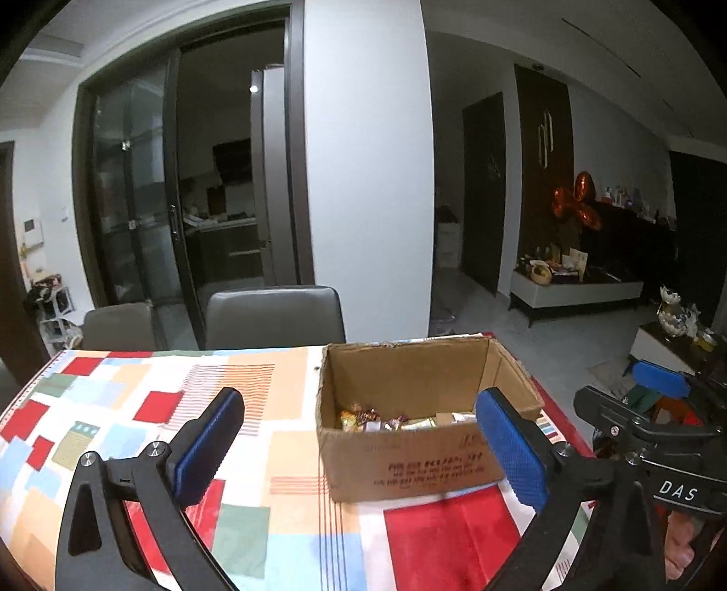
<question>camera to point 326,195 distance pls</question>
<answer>1.2 m</answer>
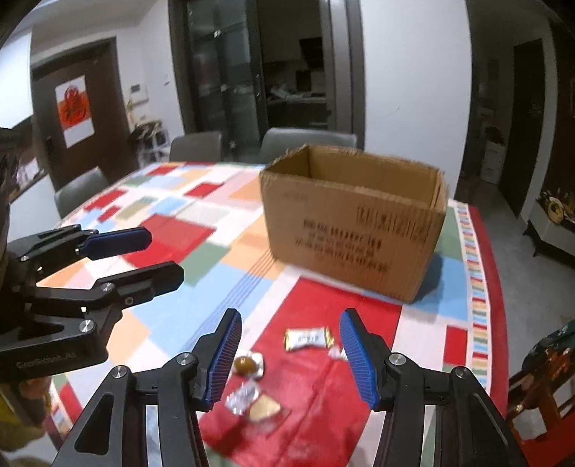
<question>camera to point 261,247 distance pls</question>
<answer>0.4 m</answer>
